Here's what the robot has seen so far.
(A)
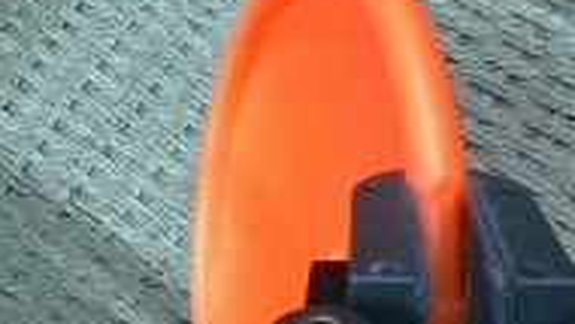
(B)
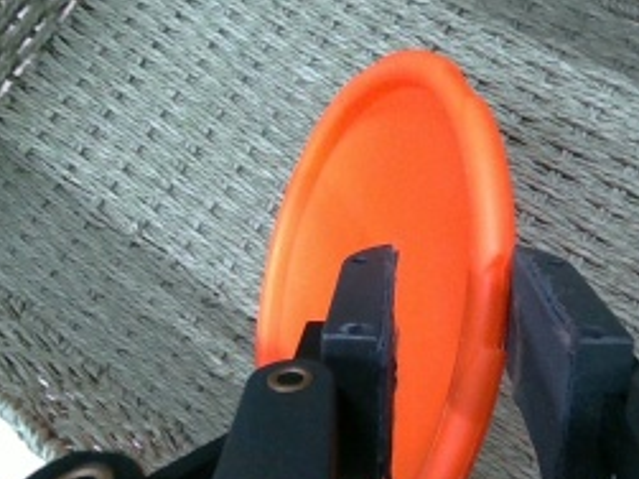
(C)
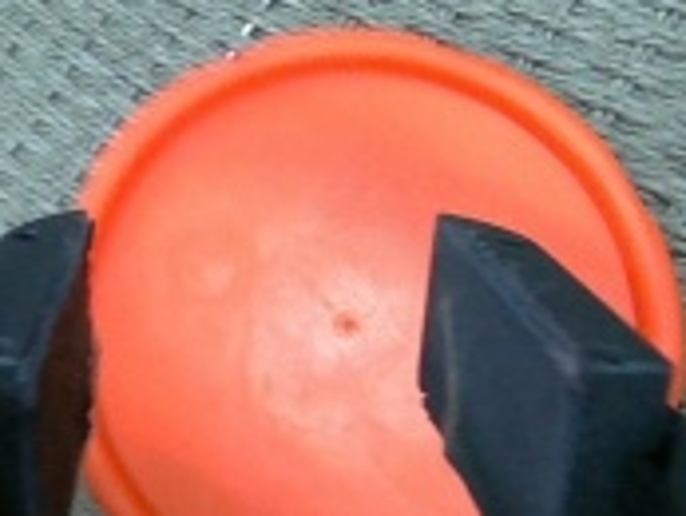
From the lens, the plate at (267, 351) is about 211 mm away.
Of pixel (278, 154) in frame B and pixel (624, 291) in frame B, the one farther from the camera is pixel (278, 154) in frame B.
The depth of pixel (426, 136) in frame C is 222 mm.
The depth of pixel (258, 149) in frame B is 261 mm.
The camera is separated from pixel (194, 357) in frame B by 244 mm.
